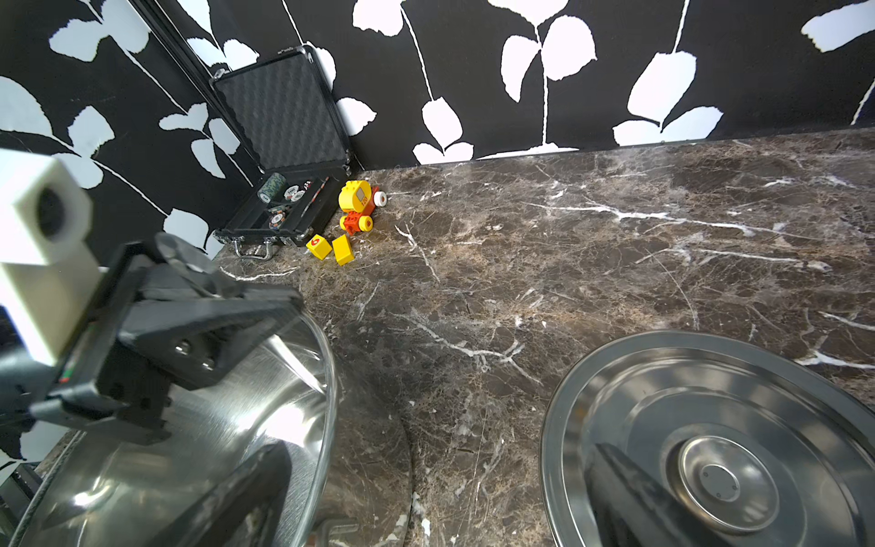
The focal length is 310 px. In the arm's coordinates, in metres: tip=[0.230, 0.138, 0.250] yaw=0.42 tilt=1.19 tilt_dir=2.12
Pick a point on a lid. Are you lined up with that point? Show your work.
Lid: at (710, 426)
Going straight down, the gripper lands at: (519, 525)
Error right in the picture ≈ 0.168 m
Error up in the picture ≈ 0.058 m
Picture right, in the arm's axes = (cos(yaw), sin(yaw)) = (cos(0.42), sin(0.42)) = (0.913, 0.408)
Picture up, in the arm's axes = (-sin(yaw), cos(yaw)) = (-0.408, 0.913)
Move = error right · picture right + error up · picture up = 0.168 · (0.913, 0.408) + 0.058 · (-0.408, 0.913) = (0.130, 0.121) m
Target = tip + move = (0.230, 0.138) + (0.130, 0.121) = (0.360, 0.259) m
Distance to move = √(0.130² + 0.121²) = 0.178 m
Lined up (within 0.02 m)? 0.178 ≥ 0.02, so no
